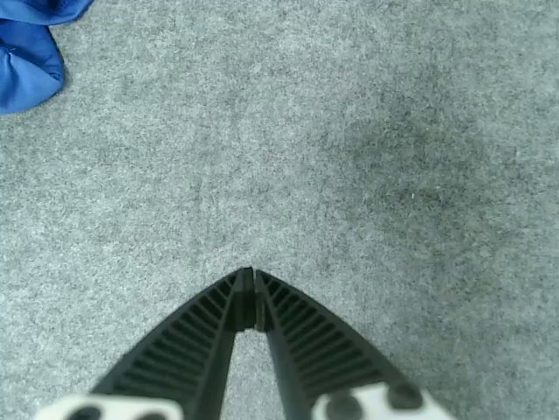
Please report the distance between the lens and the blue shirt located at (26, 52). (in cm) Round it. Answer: Close to 23 centimeters.
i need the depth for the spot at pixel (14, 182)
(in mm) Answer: The spot at pixel (14, 182) sits about 241 millimeters away.
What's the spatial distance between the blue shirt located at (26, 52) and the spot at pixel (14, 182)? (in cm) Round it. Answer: That's roughly 8 centimeters.
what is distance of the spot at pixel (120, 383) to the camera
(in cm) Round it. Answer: Maybe 8 centimeters.
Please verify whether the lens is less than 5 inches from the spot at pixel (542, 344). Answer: no
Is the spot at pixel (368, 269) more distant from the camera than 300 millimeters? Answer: no
